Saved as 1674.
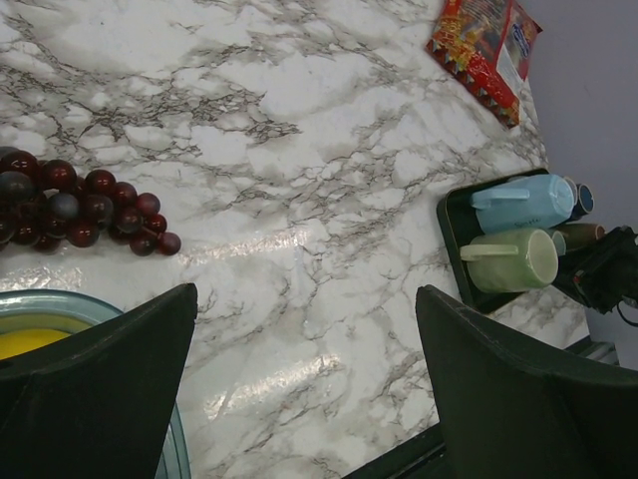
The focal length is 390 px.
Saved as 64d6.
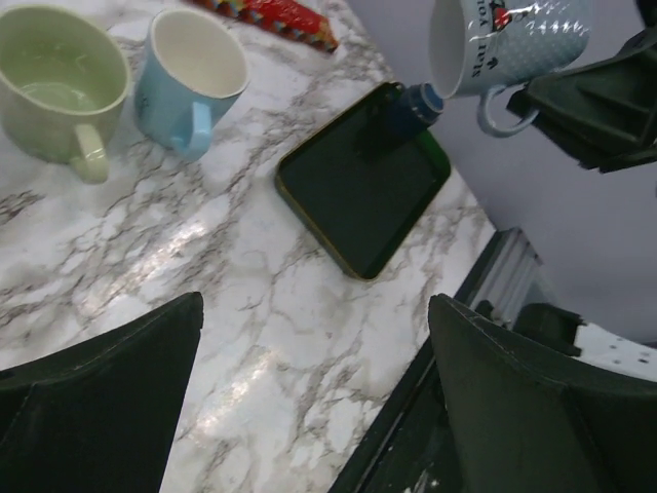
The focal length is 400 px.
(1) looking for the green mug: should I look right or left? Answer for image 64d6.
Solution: Left
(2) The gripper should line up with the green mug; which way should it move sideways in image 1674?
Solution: Right
